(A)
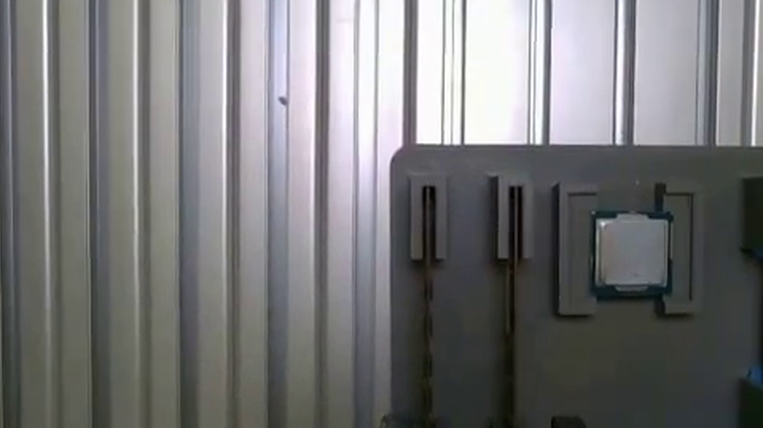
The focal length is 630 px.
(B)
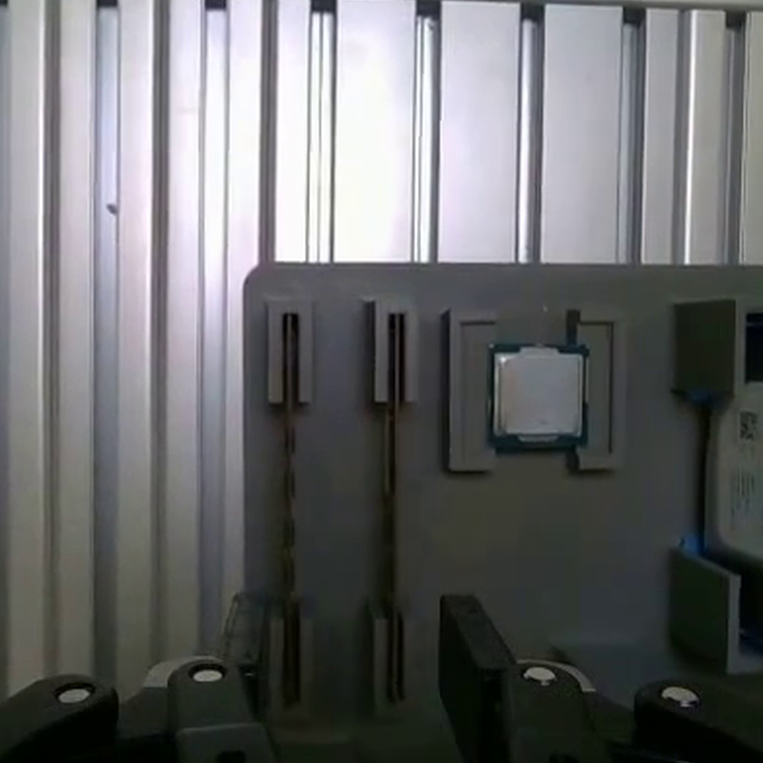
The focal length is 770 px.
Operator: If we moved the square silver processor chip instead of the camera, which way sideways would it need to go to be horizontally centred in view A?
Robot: left
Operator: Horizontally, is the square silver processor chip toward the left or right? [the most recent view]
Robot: right
